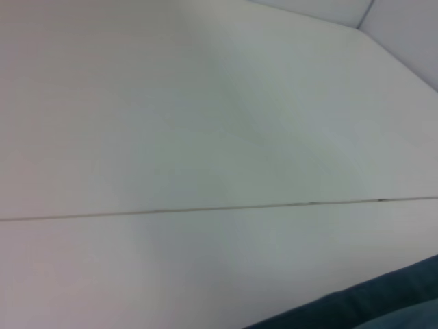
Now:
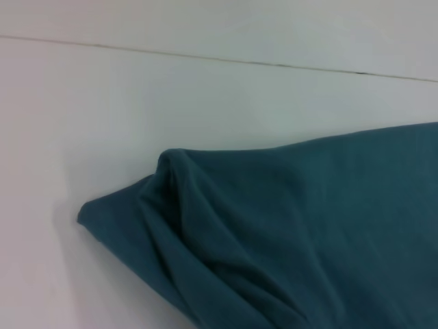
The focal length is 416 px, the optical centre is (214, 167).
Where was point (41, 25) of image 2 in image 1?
[106, 197]
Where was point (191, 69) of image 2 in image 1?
[237, 219]
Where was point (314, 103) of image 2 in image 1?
[351, 237]
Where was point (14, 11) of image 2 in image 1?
[82, 187]
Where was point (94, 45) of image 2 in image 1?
[153, 209]
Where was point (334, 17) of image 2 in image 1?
[347, 147]
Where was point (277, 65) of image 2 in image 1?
[310, 203]
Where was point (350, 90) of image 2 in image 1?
[378, 219]
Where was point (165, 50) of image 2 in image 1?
[213, 203]
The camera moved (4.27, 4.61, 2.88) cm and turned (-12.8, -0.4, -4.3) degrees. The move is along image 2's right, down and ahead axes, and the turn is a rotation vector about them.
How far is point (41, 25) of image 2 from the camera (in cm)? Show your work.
Match in image 1: (106, 197)
Lens distortion: small
Corrected for the turn = (106, 197) rotated by (12.8, 0.4, 4.3) degrees = (109, 95)
Parallax in y = 95 − 25 = 70 px
Pixels from centre = 95 − 167 = -72 px
Depth = (focal length × move down − pixels from centre × move ahead) / parallax = (416 × 4.61 − (-72) × 2.88) / 70 = (1917.76 − (-207.36)) / 70 = 2125.12 / 70 = 30.4 cm
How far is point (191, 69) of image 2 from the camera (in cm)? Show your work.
Match in image 1: (237, 219)
Lens distortion: small
Corrected for the turn = (237, 219) rotated by (12.8, 0.4, 4.3) degrees = (239, 127)
Parallax in y = 127 − 69 = 58 px
Pixels from centre = 127 − 167 = -40 px
Depth = (focal length × move down − pixels from centre × move ahead) / parallax = (416 × 4.61 − (-40) × 2.88) / 58 = (1917.76 − (-115.2)) / 58 = 2032.96 / 58 = 35.1 cm
